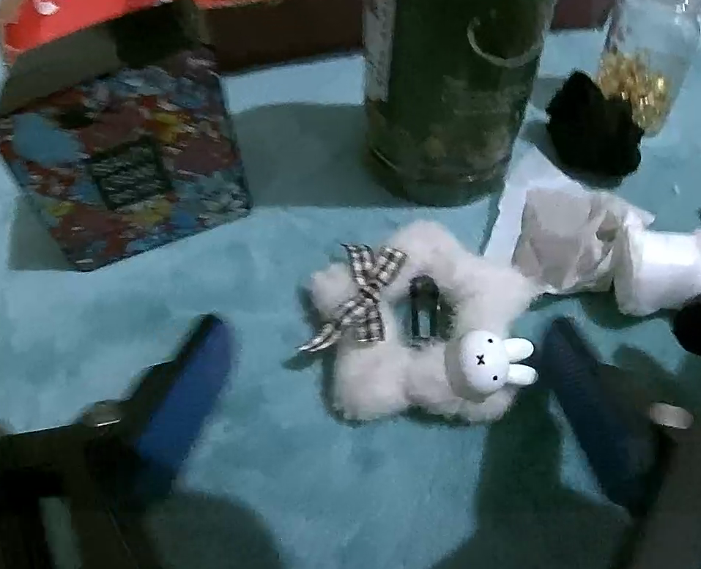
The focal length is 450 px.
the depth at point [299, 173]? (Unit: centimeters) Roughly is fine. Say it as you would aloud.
Sixteen centimetres.

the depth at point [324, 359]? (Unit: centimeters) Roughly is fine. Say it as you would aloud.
Twelve centimetres.

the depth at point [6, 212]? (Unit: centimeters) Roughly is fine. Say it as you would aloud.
Fifteen centimetres.

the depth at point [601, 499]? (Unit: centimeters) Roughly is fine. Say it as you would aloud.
Ten centimetres.

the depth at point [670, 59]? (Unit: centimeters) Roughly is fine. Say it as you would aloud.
Fourteen centimetres.

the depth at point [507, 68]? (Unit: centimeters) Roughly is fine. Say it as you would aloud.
Eleven centimetres.

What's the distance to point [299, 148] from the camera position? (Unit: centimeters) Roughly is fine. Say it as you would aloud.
Seventeen centimetres.

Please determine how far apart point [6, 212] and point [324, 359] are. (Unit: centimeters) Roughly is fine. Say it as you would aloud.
Fifteen centimetres.

